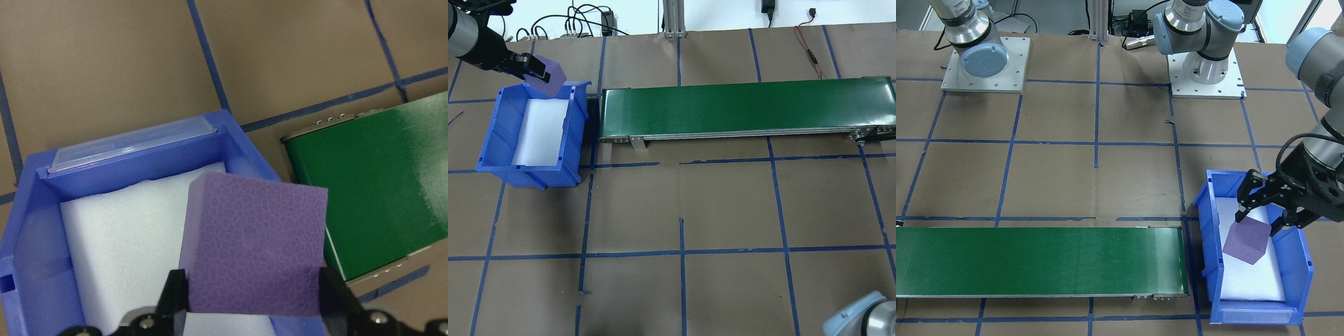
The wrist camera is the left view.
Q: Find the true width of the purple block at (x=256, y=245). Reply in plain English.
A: Just about 0.066 m.
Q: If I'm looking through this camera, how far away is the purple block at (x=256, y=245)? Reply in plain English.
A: The depth is 0.142 m.
